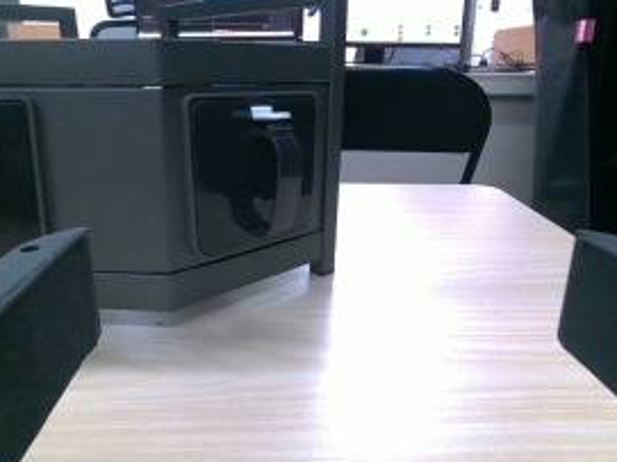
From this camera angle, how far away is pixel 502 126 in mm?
1669

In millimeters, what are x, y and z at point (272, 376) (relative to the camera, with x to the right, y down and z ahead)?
(-13, 51, 174)

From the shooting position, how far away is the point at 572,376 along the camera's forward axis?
0.591ft

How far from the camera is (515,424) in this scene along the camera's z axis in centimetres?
15.6

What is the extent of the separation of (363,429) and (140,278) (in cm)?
9.8

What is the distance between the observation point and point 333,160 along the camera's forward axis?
0.773 ft

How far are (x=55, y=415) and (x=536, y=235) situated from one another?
293mm

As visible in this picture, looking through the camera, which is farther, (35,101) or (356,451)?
(35,101)

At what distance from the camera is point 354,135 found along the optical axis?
41.23 inches

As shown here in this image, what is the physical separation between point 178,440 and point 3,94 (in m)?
0.133

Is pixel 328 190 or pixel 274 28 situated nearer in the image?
pixel 328 190

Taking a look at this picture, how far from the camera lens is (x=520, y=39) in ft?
6.844

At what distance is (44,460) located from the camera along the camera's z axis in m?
0.133

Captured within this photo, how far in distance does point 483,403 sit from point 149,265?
0.127 m

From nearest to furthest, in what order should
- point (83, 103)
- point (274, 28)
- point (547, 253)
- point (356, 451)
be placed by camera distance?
point (356, 451), point (83, 103), point (547, 253), point (274, 28)

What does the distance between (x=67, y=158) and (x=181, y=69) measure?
53 millimetres

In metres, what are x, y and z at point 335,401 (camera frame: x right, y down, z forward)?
(0.009, 0.055, 0.162)

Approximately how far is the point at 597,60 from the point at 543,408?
1.390 metres

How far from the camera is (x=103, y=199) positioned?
17.9 cm

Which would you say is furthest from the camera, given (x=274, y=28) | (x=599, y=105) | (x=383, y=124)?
(x=274, y=28)

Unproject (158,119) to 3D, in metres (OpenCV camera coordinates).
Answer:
(-0.052, -0.039, 0.169)

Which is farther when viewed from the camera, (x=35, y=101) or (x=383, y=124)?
(x=383, y=124)

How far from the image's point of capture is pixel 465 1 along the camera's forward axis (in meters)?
1.801
